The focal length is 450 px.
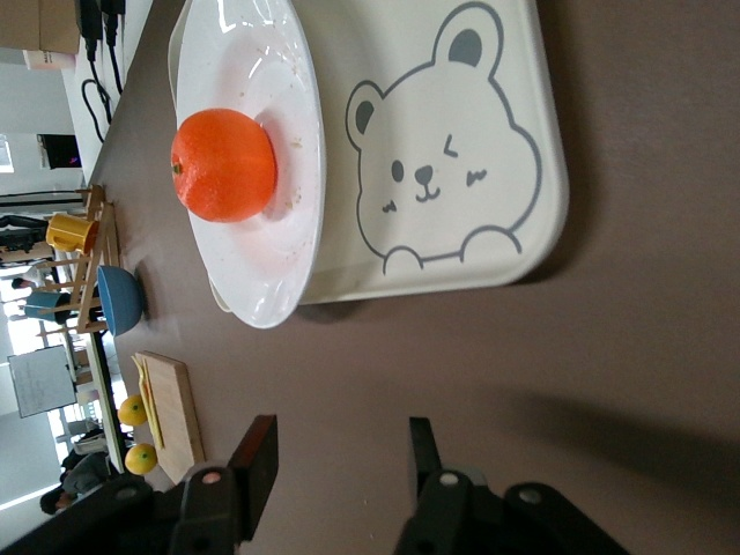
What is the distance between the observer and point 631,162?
142 mm

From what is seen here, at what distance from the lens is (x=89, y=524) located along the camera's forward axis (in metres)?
0.096

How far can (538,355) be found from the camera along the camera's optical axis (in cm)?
18.2

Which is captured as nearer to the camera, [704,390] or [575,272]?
[704,390]

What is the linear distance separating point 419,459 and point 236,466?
0.169 ft

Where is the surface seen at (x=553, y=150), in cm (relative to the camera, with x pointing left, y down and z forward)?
(-6.3, -4.5, 15.5)

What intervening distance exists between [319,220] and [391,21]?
100 mm

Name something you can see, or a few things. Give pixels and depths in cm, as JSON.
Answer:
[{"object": "bear drawing", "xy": [445, 172], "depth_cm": 19.8}]

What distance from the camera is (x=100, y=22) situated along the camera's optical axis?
680mm

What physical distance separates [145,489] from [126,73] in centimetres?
69.5

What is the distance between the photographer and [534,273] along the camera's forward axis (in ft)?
0.579

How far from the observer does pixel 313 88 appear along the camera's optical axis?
20.5cm

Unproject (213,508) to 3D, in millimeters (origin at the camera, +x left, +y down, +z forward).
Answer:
(37, 53, 102)

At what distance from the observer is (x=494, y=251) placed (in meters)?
0.184

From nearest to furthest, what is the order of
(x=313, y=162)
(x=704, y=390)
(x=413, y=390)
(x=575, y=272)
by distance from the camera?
(x=704, y=390) < (x=575, y=272) < (x=413, y=390) < (x=313, y=162)

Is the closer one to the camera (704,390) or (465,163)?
(704,390)

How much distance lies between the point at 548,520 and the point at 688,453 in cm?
7.8

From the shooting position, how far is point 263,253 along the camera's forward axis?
344 mm
